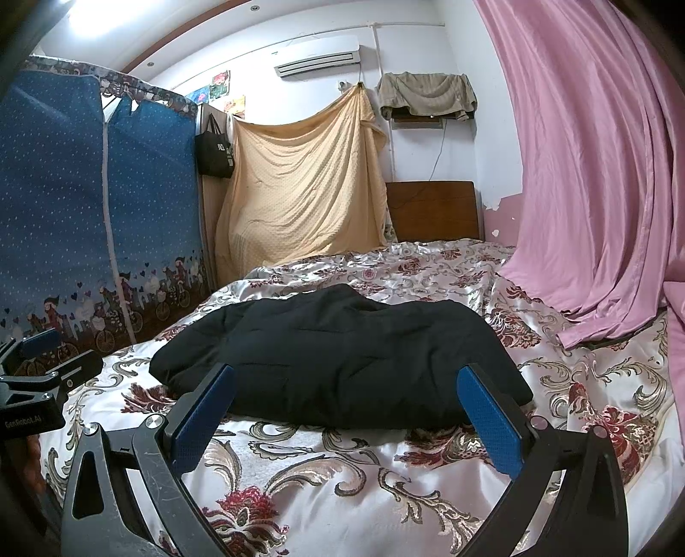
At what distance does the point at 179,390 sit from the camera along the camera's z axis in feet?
1.007

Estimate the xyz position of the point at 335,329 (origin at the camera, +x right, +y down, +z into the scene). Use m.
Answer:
(-0.010, 0.051, 0.341)

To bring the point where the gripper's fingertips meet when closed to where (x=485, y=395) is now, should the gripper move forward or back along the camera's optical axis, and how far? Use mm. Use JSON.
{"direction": "back", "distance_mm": 47}

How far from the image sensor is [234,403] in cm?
29.4

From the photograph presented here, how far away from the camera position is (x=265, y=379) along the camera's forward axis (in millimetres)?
290

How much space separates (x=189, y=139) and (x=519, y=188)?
6.647 feet

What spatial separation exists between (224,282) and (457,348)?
165.0cm

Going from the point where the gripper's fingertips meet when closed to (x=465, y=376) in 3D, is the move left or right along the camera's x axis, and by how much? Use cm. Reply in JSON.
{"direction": "right", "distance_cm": 5.3}

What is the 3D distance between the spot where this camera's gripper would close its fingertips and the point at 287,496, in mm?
110

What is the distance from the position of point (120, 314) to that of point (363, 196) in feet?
5.515

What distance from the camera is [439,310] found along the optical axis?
408 millimetres

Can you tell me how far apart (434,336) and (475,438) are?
0.495 feet

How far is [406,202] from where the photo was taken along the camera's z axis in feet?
6.263

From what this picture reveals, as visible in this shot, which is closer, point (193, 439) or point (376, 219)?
point (193, 439)

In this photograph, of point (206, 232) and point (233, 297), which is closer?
point (233, 297)

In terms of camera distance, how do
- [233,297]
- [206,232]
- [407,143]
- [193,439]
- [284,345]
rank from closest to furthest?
[193,439]
[284,345]
[233,297]
[206,232]
[407,143]

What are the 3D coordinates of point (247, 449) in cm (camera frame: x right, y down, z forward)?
(-7.9, 13.2, 17.8)

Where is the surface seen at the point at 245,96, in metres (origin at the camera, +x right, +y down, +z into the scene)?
(-0.959, -1.893, 1.937)

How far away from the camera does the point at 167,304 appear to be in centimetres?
108.7

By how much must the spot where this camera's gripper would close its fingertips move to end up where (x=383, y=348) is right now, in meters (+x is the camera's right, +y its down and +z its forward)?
(0.046, 0.032, 0.173)

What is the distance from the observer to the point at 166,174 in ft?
3.482

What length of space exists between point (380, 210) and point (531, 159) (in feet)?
4.035

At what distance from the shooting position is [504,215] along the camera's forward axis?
4.854ft

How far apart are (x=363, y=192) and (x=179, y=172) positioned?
1272 mm

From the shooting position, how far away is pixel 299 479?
0.491 ft

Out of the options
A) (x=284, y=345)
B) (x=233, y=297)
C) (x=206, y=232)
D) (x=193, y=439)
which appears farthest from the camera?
(x=206, y=232)

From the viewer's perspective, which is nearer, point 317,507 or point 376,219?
point 317,507
